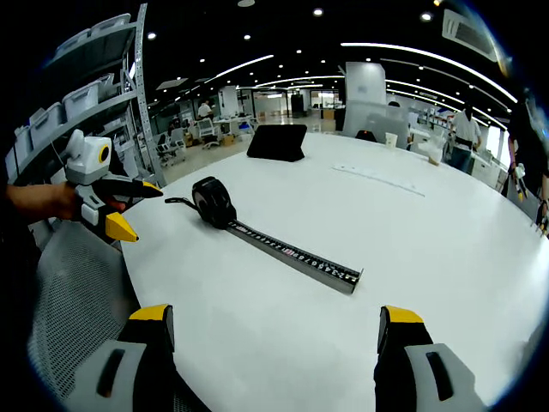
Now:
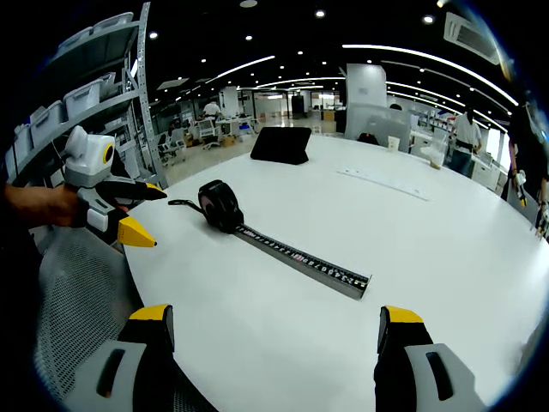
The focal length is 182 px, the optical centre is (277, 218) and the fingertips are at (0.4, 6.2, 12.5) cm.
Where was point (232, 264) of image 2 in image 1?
[225, 260]
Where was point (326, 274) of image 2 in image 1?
[316, 268]
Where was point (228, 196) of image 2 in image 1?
[220, 193]
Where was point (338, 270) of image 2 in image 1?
[328, 265]
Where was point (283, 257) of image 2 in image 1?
[274, 252]
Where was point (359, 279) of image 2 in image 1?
[350, 274]
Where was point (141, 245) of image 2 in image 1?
[125, 239]
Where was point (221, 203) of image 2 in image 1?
[213, 199]
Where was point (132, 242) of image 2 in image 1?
[118, 236]
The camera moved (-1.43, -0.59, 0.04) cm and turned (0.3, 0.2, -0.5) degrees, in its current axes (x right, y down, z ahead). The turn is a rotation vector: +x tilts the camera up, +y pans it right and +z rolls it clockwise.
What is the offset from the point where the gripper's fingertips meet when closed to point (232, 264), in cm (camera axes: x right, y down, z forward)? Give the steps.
Same point in image 1: (225, 260)
Lens distortion: small
Corrected for the turn = (225, 260) rotated by (-0.3, -0.2, 0.5) degrees = (224, 261)
Disparity in x = 224 − 232 = -8 px, too small to triangulate
Depth ≈ 25.9 cm
Right of the camera ≈ -6.6 cm
Down from the camera ≈ 6.9 cm
Offset = (right, down, depth) − fingertips = (-6.6, 6.9, 25.9) − (0.4, 6.2, 12.5) = (-7.0, 0.7, 13.4) cm
Between the fingers? no
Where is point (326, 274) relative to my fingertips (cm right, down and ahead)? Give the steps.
Same point in image 1: (316, 268)
Lens distortion: too large to triangulate
Depth ≈ 22.0 cm
Right of the camera ≈ 6.3 cm
Down from the camera ≈ 7.2 cm
Offset = (right, down, depth) − fingertips = (6.3, 7.2, 22.0) − (0.4, 6.2, 12.5) = (5.9, 1.0, 9.5) cm
Between the fingers? no
